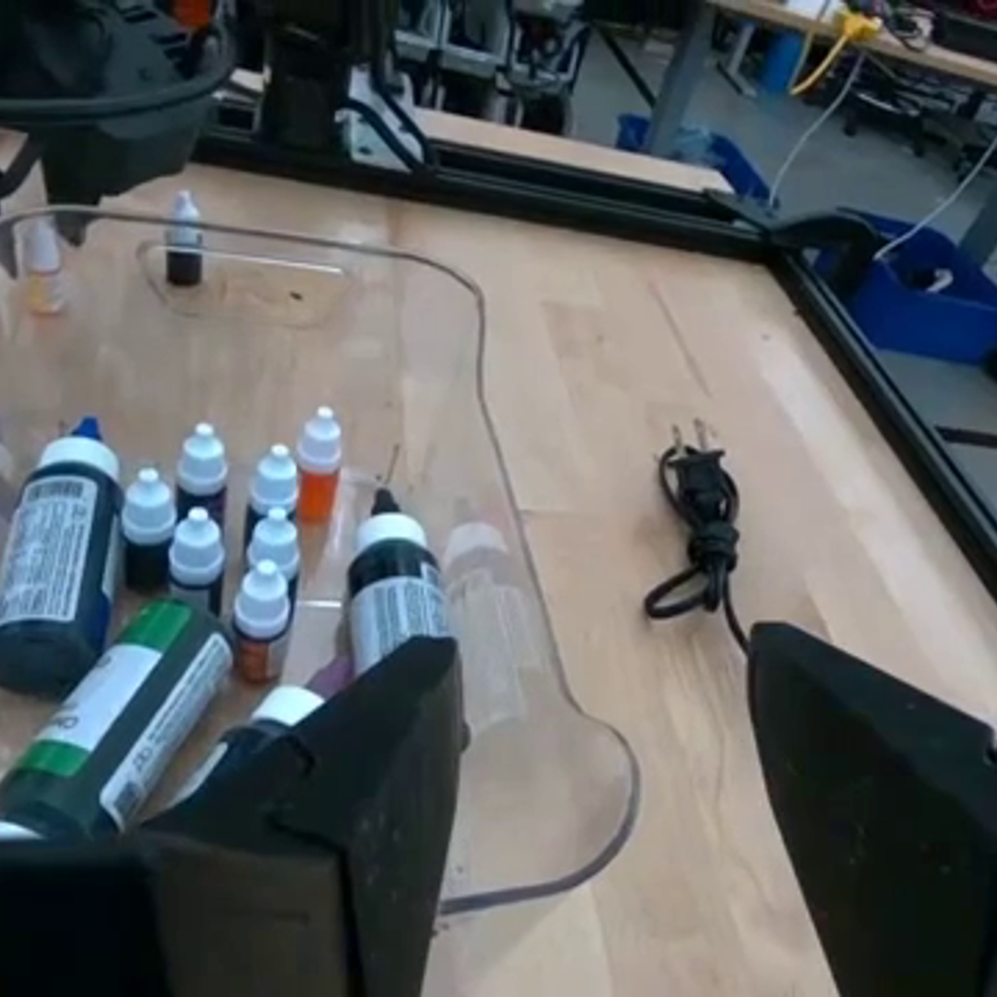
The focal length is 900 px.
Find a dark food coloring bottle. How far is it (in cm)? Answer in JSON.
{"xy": [40, 646], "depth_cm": 26.5}
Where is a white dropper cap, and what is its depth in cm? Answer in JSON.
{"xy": [150, 516], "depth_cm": 30.5}
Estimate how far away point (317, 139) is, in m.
0.586
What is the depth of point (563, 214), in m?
0.640
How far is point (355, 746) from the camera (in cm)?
7.2
